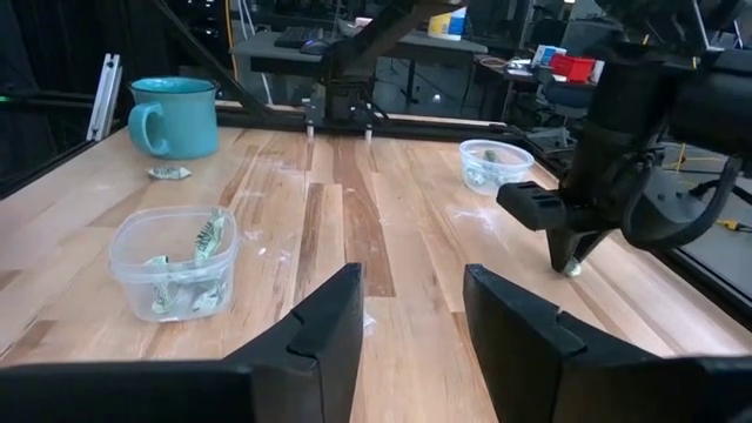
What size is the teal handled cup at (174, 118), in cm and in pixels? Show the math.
Physical size ≈ 10.9 cm
Edges: (129, 118), (215, 118)
Size in pixels = 215 - 129 = 86 px
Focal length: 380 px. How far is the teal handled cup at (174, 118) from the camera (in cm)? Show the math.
Distance = focal length * physical size / size in pixels = 380 * 10.9 / 86 = 48.2 cm
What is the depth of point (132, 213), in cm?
40.9
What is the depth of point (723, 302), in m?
0.374
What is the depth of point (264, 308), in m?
0.306
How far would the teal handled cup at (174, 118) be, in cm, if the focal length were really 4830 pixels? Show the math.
Distance = focal length * physical size / size in pixels = 4830 * 10.9 / 86 = 612.2 cm
